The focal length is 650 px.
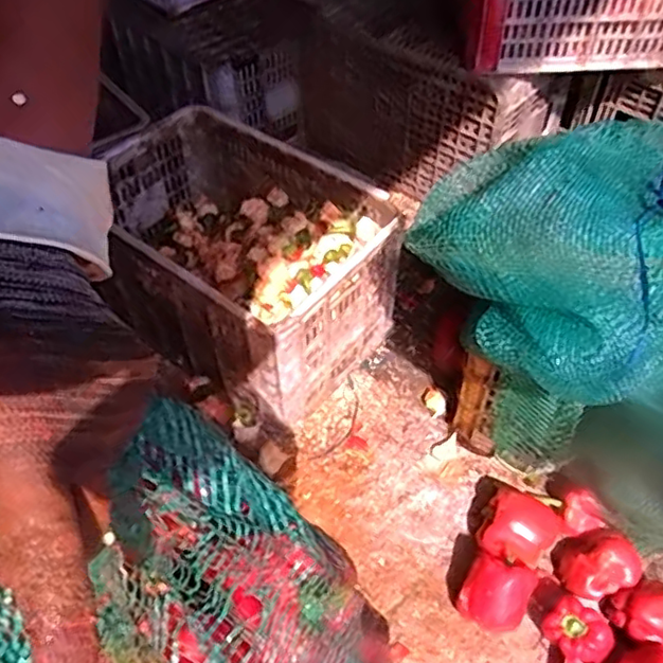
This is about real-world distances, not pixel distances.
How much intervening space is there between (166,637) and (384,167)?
4.417 ft

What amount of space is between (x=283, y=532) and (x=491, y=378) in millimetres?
677

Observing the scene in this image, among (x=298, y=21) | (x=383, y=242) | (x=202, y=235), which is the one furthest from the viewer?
(x=298, y=21)

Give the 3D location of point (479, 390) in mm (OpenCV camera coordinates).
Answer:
(230, 91, 1017)

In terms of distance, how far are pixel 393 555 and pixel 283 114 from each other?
3.563 ft

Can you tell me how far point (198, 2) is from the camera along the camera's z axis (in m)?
1.568

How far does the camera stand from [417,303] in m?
1.338

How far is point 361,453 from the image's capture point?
1.109 meters

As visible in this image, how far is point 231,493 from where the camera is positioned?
316 millimetres

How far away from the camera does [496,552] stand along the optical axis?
933 millimetres

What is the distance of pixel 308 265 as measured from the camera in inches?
41.73

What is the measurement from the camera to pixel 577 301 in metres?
0.651

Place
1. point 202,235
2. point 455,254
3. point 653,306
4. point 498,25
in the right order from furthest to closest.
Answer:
point 202,235 > point 498,25 > point 455,254 > point 653,306

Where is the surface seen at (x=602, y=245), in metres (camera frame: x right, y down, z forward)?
(0.283, -0.090, 0.683)

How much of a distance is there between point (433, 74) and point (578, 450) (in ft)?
2.617

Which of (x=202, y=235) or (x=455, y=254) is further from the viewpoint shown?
(x=202, y=235)

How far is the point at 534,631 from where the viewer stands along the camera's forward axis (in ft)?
3.034

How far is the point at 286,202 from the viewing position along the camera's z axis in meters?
1.251

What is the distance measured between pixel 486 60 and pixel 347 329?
1.856 feet

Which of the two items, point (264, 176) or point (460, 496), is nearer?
point (460, 496)

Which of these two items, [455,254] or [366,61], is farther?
[366,61]

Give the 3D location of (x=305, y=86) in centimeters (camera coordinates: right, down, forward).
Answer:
(-6.1, -57.3, 152.9)

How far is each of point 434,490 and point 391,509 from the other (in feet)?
0.264
